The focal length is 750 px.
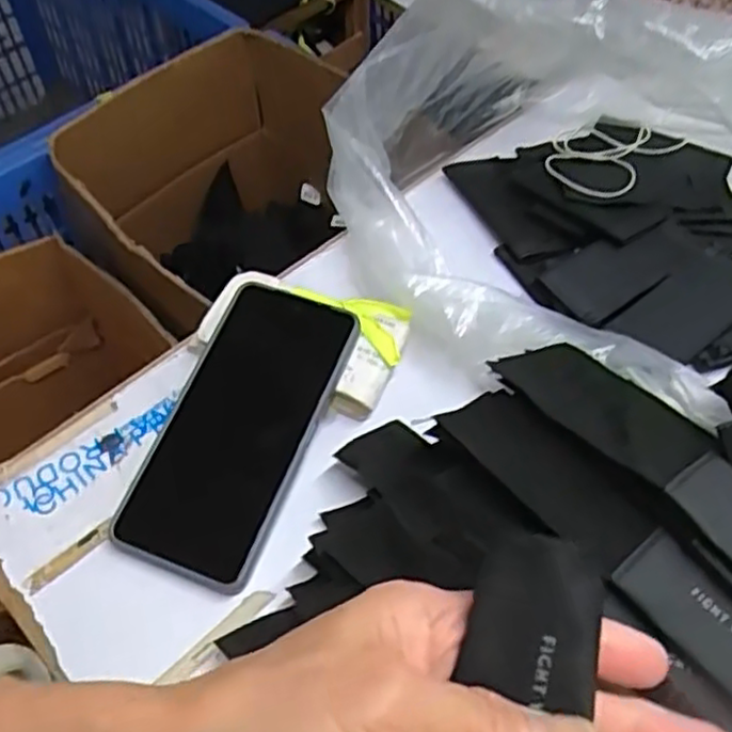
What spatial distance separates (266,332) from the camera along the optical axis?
43.7 cm

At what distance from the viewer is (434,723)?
187 mm

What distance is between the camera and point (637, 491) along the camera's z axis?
0.315m

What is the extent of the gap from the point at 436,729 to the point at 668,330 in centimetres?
33.6

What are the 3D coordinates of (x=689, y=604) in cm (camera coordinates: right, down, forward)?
(12.8, 9.4, 29.8)

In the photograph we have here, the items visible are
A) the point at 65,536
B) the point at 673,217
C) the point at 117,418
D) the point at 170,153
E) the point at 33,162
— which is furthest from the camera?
the point at 170,153

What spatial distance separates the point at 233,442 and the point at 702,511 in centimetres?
23.5

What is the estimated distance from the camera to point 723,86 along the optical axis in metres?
0.421

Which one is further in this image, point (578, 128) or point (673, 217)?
point (578, 128)

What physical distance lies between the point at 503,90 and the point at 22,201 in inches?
28.94

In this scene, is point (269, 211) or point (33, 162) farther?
point (269, 211)

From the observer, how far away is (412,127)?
21.33 inches

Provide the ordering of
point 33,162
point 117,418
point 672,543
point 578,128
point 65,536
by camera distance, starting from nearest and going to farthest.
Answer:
point 672,543 → point 65,536 → point 117,418 → point 578,128 → point 33,162

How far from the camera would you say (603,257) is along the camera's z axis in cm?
48.1

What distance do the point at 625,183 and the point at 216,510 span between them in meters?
0.352

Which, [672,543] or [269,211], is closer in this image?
[672,543]

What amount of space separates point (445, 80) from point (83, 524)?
0.371 metres

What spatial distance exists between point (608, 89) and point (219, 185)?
0.803 metres

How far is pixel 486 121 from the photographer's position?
590 millimetres

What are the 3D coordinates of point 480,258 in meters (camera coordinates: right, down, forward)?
(0.077, -0.072, 0.507)

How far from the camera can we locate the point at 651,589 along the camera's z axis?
30.2 cm

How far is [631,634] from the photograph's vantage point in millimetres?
231

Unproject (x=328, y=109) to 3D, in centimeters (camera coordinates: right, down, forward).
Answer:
(-2.5, -16.7, 48.8)
